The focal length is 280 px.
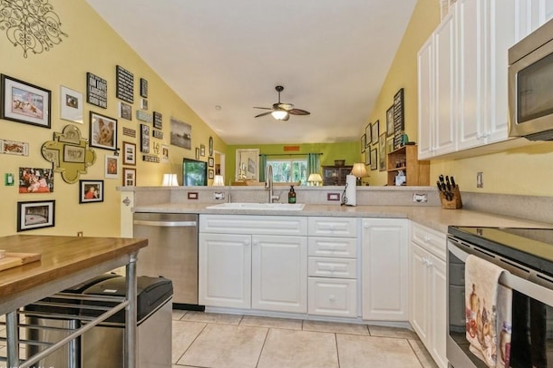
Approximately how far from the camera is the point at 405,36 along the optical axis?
3950 mm

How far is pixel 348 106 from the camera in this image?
251 inches

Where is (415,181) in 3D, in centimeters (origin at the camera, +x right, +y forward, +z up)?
(160, 324, 3)

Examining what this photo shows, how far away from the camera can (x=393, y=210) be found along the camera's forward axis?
2314 mm

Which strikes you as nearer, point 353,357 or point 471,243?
point 471,243

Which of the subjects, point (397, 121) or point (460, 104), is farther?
point (397, 121)

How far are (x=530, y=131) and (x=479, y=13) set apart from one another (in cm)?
91

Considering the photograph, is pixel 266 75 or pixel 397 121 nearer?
pixel 397 121

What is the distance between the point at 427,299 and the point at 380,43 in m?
3.77

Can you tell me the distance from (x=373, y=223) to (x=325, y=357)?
39.3 inches

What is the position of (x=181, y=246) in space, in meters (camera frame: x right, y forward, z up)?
(-0.83, 2.51, -0.55)

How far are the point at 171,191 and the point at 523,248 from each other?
305 cm

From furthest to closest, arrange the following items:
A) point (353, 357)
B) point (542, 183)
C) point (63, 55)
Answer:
1. point (63, 55)
2. point (353, 357)
3. point (542, 183)

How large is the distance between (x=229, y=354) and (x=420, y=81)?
263 cm

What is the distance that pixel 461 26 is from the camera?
1.78 meters

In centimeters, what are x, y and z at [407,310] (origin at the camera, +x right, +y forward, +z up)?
(100, 215, -97)

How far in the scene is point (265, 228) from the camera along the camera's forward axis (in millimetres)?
2377

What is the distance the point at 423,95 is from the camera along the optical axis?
239cm

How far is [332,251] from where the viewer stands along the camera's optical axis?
89.3 inches

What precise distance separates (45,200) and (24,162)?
45 centimetres

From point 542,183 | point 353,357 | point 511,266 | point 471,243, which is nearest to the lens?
point 511,266

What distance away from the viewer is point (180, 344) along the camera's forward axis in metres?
2.02

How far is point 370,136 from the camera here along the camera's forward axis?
662 cm
